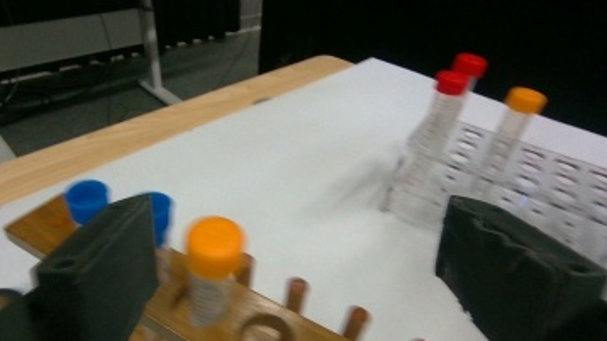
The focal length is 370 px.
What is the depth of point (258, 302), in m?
0.155
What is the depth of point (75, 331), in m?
0.064
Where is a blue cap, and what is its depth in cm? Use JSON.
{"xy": [161, 201], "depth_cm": 14.5}
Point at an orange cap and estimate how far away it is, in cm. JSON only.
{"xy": [216, 238], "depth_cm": 12.6}
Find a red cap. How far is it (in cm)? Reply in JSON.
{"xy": [468, 63], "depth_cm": 29.0}
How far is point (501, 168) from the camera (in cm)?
28.1
